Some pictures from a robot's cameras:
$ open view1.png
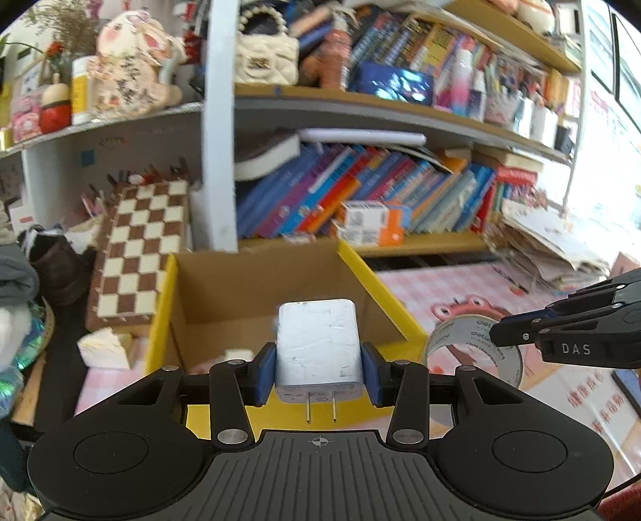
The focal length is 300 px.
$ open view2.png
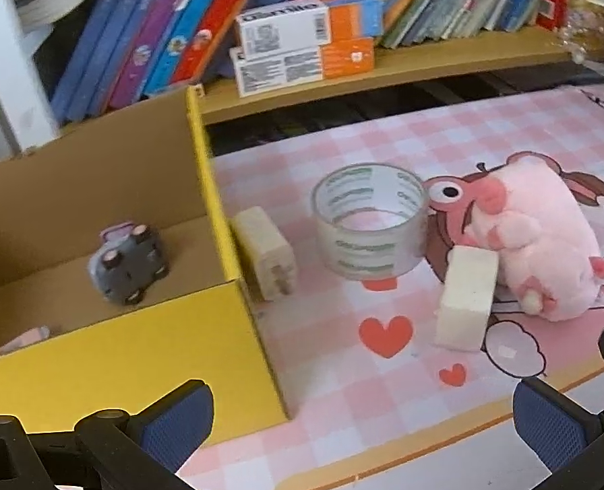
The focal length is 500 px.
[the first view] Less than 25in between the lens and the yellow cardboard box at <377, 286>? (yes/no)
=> Yes.
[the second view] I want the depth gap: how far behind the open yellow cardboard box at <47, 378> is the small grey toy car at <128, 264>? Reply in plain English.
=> The distance from the camera to the small grey toy car at <128, 264> exceeds that to the open yellow cardboard box at <47, 378> by 5.8in.
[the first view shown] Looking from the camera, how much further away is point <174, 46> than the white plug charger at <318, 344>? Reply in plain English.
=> Depth-wise, point <174, 46> exceeds the white plug charger at <318, 344> by 5.8in.
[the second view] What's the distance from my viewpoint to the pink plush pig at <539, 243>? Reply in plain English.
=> The range from the camera to the pink plush pig at <539, 243> is 10.9in.
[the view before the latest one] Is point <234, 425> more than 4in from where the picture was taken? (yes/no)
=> No.
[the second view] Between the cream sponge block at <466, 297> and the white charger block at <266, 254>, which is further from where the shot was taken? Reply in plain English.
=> Of the pair the white charger block at <266, 254> and the cream sponge block at <466, 297>, the one farther out is the white charger block.
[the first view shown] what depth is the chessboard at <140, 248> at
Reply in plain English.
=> From where the picture was taken, the chessboard at <140, 248> is about 15.5in away.
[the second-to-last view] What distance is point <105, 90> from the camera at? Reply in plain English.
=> Point <105, 90> is at a depth of 11.5in.
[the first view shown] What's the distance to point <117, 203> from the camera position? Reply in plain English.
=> Seen from the camera, point <117, 203> lies at a depth of 16.8in.
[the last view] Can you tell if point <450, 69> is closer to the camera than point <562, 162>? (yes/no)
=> No.
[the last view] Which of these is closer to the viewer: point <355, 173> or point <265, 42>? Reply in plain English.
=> From the camera's viewpoint, the closer of point <355, 173> and point <265, 42> is point <355, 173>.
